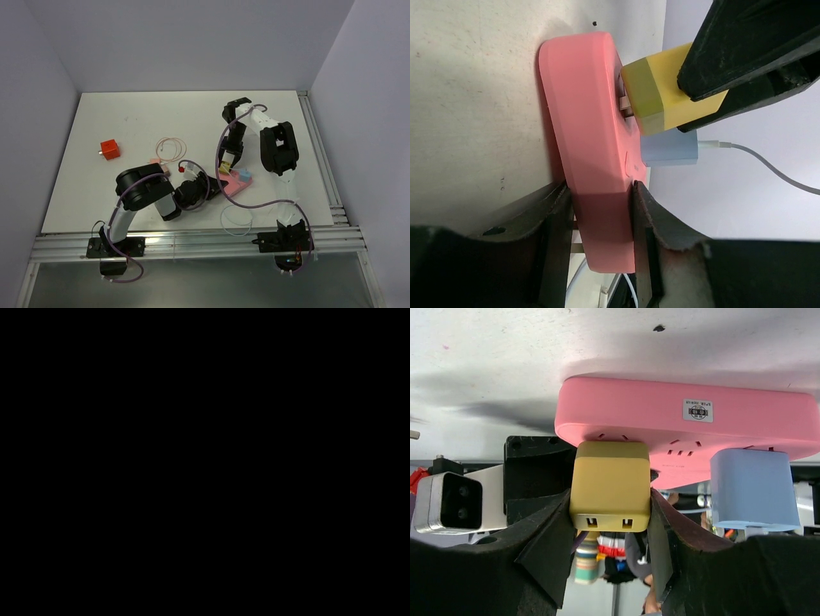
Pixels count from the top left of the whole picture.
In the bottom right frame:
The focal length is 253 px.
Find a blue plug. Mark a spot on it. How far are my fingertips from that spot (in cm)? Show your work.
Where the fingertips would meet: pixel (610, 492), depth: about 14.9 cm
Blue plug: pixel (753, 488), depth: about 14.1 cm
Forward = object depth - fingertip depth = 14.1 - 14.9 = -0.8 cm
Right of the fingertips: about 8.0 cm
Down from the fingertips: about -0.3 cm
Total distance = sqrt(forward^2 + right^2 + down^2) = sqrt((-0.8)^2 + 8.0^2 + (-0.3)^2) = 8.0 cm
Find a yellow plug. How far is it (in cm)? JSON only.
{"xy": [609, 485], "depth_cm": 12.7}
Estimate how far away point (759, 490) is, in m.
0.14
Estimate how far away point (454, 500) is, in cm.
18.9
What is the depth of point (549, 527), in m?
0.09
